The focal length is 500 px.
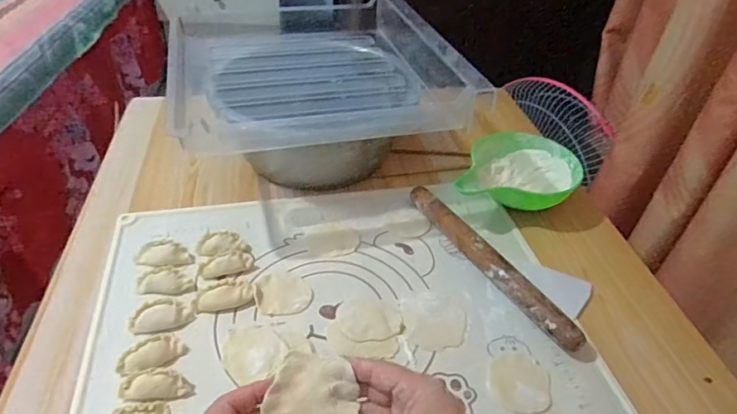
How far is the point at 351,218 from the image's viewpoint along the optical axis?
0.66m

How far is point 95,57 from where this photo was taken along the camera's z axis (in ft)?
4.38

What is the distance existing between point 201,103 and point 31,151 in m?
0.69

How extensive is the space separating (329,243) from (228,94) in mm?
241

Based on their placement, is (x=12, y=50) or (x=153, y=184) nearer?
(x=153, y=184)

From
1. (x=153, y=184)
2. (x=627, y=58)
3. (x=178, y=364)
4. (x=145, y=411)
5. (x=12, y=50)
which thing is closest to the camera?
(x=145, y=411)

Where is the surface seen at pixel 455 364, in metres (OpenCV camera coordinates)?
(0.086, 0.156, 0.492)

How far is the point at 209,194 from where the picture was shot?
679mm

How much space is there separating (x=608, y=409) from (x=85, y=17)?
1.45m

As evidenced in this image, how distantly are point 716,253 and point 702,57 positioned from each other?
27.7 centimetres

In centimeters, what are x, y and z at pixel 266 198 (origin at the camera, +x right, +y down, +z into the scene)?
(-14.2, -1.2, 69.0)

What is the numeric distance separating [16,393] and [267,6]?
1645 millimetres

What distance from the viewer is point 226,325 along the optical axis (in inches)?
20.22

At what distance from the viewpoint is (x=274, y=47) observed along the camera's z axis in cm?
79.1

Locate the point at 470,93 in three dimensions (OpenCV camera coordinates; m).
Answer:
(0.117, -0.130, 0.571)

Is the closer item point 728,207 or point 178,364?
point 178,364

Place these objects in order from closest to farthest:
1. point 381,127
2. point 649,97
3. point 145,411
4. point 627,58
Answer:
point 145,411
point 381,127
point 649,97
point 627,58

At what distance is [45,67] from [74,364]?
91.3 centimetres

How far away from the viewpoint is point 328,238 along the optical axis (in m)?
0.62

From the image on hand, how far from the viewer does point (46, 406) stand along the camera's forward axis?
17.32 inches

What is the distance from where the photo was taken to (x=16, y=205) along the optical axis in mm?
1000

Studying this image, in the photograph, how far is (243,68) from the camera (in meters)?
0.72

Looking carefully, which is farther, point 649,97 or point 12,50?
point 12,50
